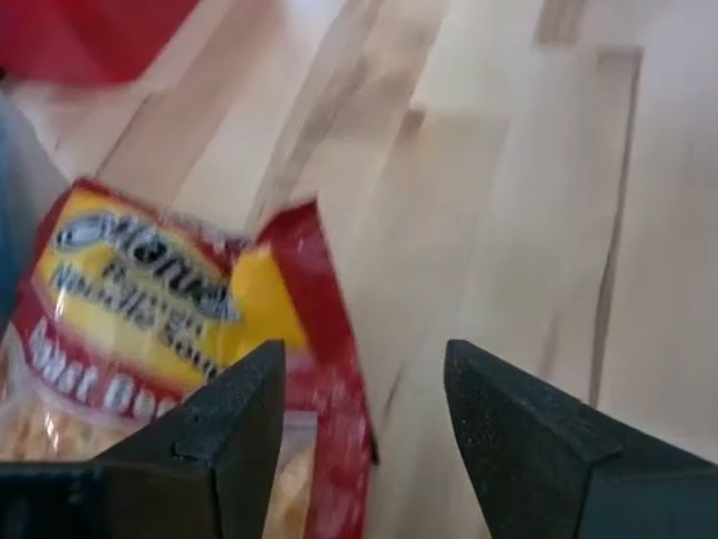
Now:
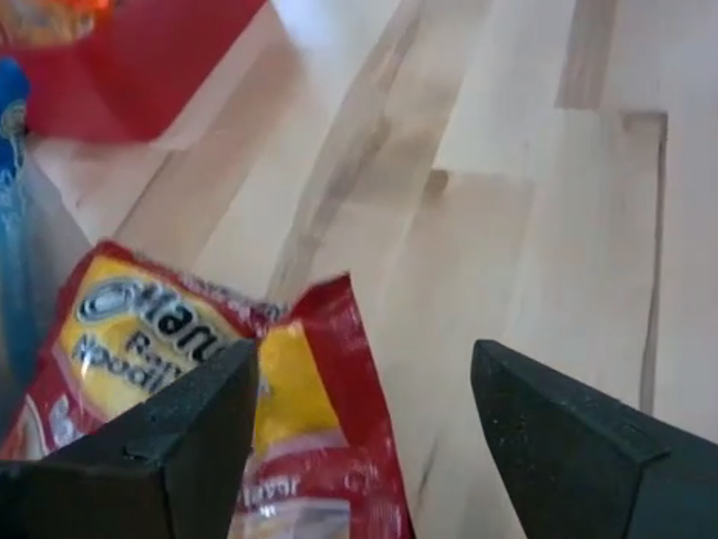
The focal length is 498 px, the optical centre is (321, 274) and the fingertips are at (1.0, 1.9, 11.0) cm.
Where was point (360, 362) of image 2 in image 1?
[327, 285]
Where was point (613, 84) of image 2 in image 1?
[590, 22]
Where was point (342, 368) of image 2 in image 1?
[310, 291]
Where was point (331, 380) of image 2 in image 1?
[300, 303]
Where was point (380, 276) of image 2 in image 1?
[355, 210]
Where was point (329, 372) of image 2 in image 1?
[299, 295]
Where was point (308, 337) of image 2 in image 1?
[277, 261]
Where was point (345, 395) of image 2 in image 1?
[313, 317]
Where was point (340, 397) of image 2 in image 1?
[308, 318]
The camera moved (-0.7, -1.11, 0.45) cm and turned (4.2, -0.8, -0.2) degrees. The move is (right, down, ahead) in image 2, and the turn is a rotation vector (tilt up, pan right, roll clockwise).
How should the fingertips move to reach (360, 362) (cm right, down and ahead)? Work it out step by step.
Match in image 1: (327, 285)
Lens distortion: small
Corrected for the turn = (327, 285) rotated by (-4.2, 0.8, 0.2) degrees = (334, 322)
Parallax in y = 322 − 362 = -40 px
Pixels from centre = 322 − 274 = 48 px
Depth = (focal length × move down − pixels from centre × move ahead) / parallax = (498 × (-1.11) − 48 × 0.45) / (-40) = (-552.78 − 21.6) / (-40) = -574.38 / (-40) = 14.4 cm
Right of the camera = (x − centre x) × depth / focal length = (360 − 321) × 14.4 / 498 = 1.1 cm
Down from the camera = (y − centre y) × depth / focal length = (362 − 274) × 14.4 / 498 = 2.5 cm
Offset = (right, down, depth) − fingertips = (1.1, 2.5, 14.4) − (1.0, 1.9, 11.0) = (0.1, 0.6, 3.4) cm
Between the fingers? no
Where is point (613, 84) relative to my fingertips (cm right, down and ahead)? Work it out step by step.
Match in image 1: (590, 22)
Lens distortion: small
Corrected for the turn = (590, 22) rotated by (-4.2, 0.8, 0.2) degrees = (591, 66)
Parallax in x = 591 − 613 = -22 px
Pixels from centre = 591 − 321 = 270 px
Depth = (focal length × move right − pixels from centre × move ahead) / parallax = (498 × (-0.7) − 270 × 0.45) / (-22) = (-348.6 − 121.5) / (-22) = -470.1 / (-22) = 21.4 cm
Right of the camera ≈ 12.7 cm
Down from the camera ≈ -8.2 cm
Offset = (right, down, depth) − fingertips = (12.7, -8.2, 21.4) − (1.0, 1.9, 11.0) = (11.7, -10.1, 10.4) cm
Between the fingers? no
